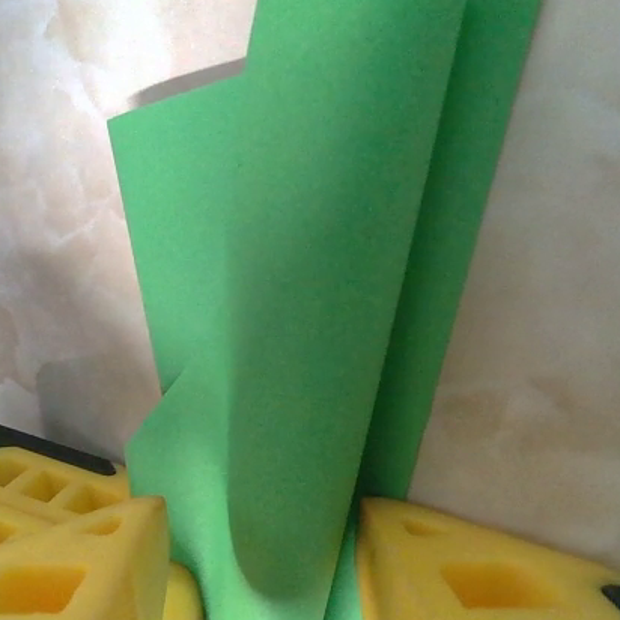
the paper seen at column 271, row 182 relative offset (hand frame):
0 centimeters right, 5 centimeters up, 1 centimeter forward
